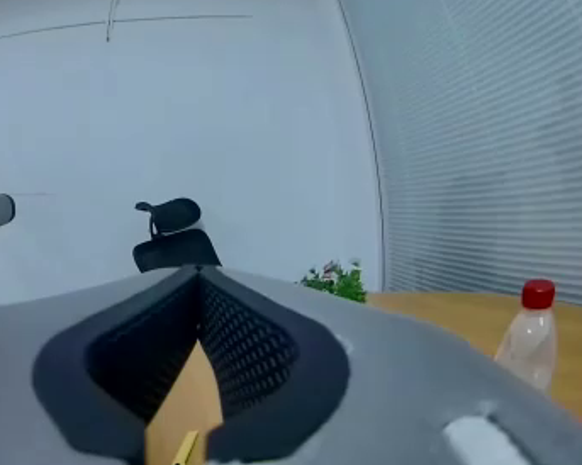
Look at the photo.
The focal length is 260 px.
Input: Out of the plant at <335, 279> and point <202, 29>, which one is the farther away?
Output: point <202, 29>
Input: Is the camera more than 100mm away from point <265, 323>?
Output: no
Input: Point <235, 0> or point <90, 129>: which one is nearer the camera?
Output: point <90, 129>
Input: Say the depth of point <411, 28>. No need to be exact.
Output: approx. 772mm
Input: Is point <124, 160> out past 400mm from the camera?
Output: yes
Input: What's the camera depth reading for point <153, 228>? No need to be exact.
Output: approx. 982mm
